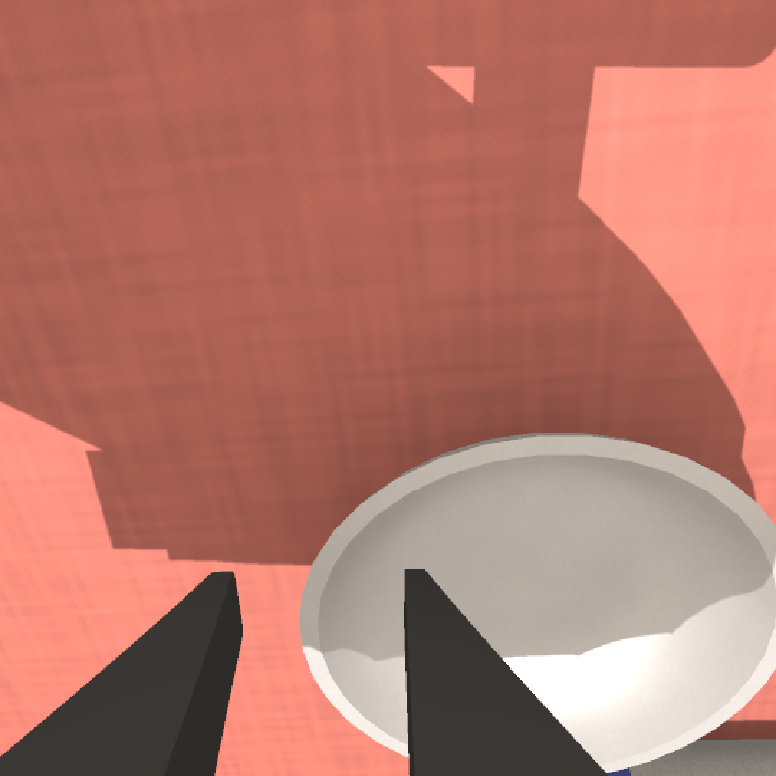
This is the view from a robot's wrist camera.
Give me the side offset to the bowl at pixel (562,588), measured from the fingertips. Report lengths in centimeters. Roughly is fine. Right: 4 centimeters
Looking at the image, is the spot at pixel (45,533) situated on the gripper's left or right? Left
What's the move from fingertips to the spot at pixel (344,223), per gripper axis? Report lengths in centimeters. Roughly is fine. Right: 0 centimeters / up: 5 centimeters / forward: 2 centimeters
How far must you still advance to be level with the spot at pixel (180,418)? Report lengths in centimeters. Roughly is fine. 2 centimeters
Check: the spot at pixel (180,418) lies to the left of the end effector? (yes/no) Yes
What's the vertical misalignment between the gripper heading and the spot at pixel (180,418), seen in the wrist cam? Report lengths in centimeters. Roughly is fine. Up: 2 centimeters
